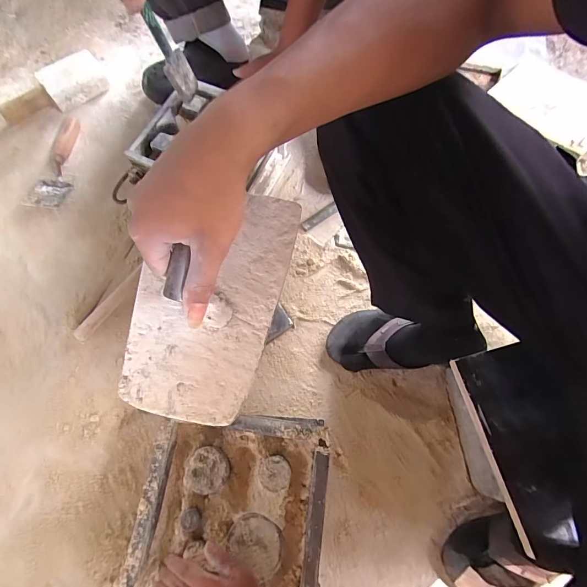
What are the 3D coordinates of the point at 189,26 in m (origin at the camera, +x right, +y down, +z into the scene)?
(-0.214, -0.548, 0.733)

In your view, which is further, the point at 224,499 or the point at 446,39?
the point at 224,499

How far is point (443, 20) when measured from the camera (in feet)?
0.823

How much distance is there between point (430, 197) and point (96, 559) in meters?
0.697

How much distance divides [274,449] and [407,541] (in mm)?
271

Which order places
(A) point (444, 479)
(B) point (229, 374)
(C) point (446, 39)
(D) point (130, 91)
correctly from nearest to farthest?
(C) point (446, 39) < (B) point (229, 374) < (A) point (444, 479) < (D) point (130, 91)

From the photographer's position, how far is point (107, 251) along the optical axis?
2.365ft

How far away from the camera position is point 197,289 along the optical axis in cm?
26.7

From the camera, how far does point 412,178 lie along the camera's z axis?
0.367 m

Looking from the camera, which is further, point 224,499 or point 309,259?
point 309,259

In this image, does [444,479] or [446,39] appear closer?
[446,39]

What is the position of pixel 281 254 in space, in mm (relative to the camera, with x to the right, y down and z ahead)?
(-11, -36, 328)

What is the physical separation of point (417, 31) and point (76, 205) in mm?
747

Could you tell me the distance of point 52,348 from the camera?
659 mm

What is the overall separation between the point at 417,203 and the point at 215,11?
0.661m

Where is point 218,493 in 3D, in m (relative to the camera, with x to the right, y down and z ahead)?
(-0.102, 0.272, 0.487)

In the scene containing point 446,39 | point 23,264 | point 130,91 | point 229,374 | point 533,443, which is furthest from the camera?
point 130,91

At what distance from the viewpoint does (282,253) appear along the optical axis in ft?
1.076

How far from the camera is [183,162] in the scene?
22.3cm

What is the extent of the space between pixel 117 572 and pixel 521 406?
2.076 feet

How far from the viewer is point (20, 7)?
94.3 cm

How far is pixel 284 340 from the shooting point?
67.5cm

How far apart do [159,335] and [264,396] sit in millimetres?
326
